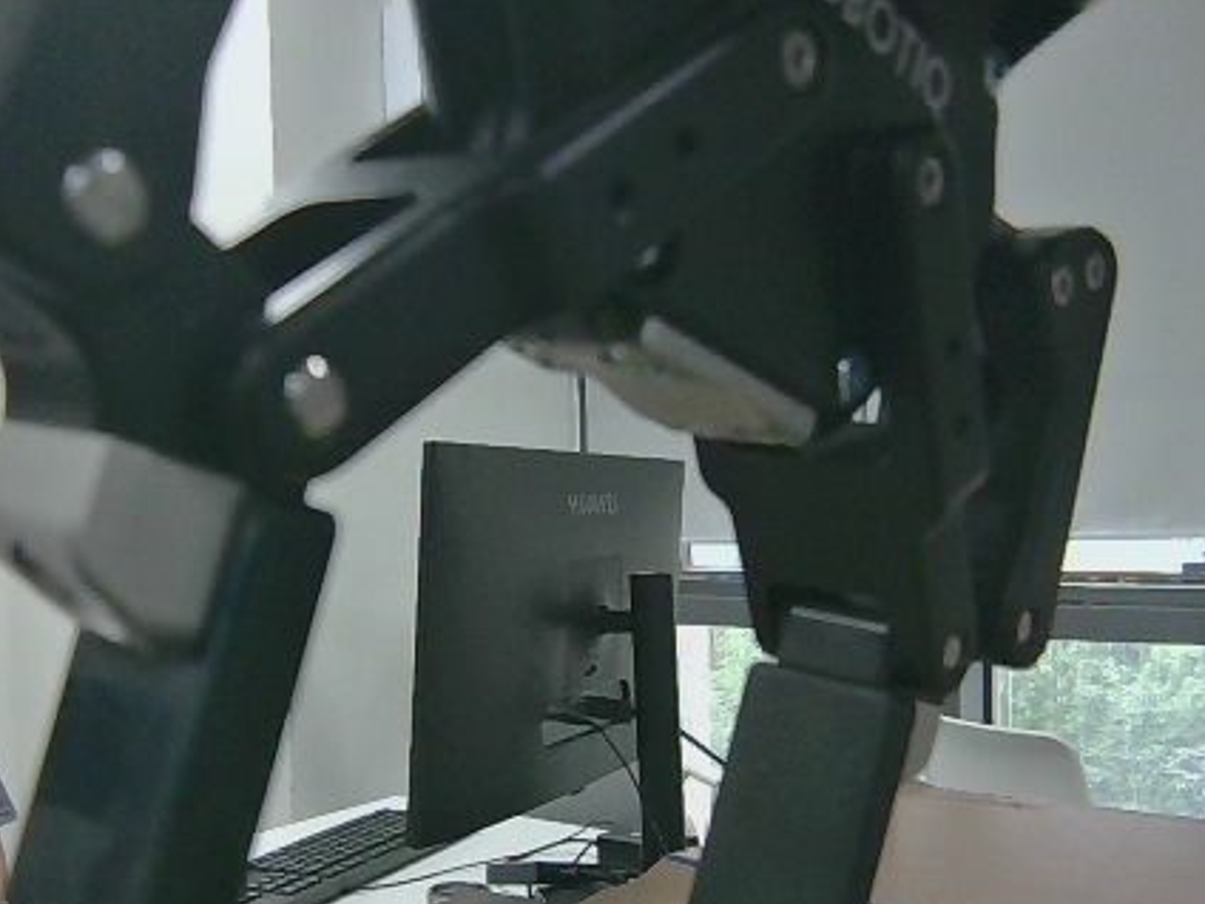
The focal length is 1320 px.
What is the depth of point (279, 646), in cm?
10.4
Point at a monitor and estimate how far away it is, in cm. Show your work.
Pixel: (549, 547)
Opposite edges: (546, 804), (561, 452)
Size in the image = √((561 − 546)² + (804 − 452)²) = 352 px
Real size ≈ 31.7 cm
Distance = focal length × real size / size in the image = 1320 × 31.7 / 352 = 118.9 cm
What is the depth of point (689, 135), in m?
0.114
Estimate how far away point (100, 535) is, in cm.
9.2
